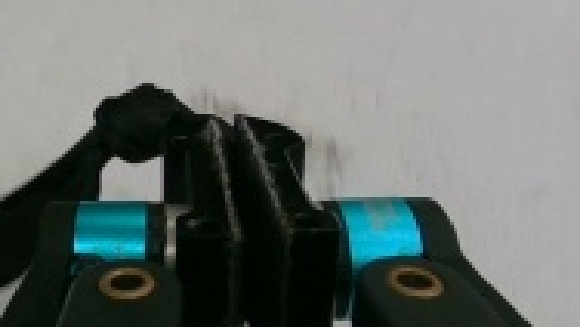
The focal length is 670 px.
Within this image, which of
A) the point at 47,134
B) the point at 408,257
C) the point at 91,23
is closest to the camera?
the point at 408,257

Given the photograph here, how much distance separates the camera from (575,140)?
0.216 m

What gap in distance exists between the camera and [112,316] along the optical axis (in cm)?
6.3

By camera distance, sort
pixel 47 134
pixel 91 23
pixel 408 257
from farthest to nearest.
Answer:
1. pixel 91 23
2. pixel 47 134
3. pixel 408 257

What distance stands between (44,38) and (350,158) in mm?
109

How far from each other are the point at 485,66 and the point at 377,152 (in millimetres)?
59

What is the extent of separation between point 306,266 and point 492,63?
0.178m

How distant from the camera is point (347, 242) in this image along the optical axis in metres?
0.082

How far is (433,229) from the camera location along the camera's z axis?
0.281 feet

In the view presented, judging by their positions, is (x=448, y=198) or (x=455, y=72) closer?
(x=448, y=198)

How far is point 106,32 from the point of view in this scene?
0.730 ft

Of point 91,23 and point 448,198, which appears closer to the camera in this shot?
point 448,198

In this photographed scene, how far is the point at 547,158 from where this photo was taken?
209mm

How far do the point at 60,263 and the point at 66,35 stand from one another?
6.35 inches

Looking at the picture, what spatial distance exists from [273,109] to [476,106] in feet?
0.206

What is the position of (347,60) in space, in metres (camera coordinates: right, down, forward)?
(0.018, -0.034, 0.229)

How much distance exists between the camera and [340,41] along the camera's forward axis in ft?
0.773

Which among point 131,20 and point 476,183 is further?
point 131,20

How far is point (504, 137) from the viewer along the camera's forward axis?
8.36 inches

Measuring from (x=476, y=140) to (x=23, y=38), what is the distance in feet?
0.484

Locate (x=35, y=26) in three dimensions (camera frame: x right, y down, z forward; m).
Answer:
(-0.088, -0.048, 0.220)

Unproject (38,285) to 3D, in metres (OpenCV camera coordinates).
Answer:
(-0.028, 0.014, 0.073)

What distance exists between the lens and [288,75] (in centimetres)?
21.9
